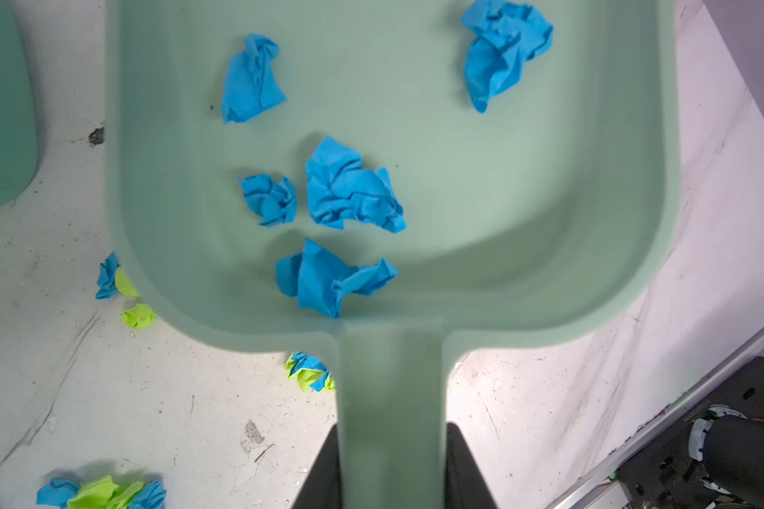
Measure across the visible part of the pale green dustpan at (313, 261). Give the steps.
True size ≈ 12.8 cm
Edges: (121, 261), (662, 261)
Size in pixels = 662 - 121 = 541 px
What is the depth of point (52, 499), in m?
0.227
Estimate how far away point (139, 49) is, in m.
0.088
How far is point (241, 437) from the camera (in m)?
0.257
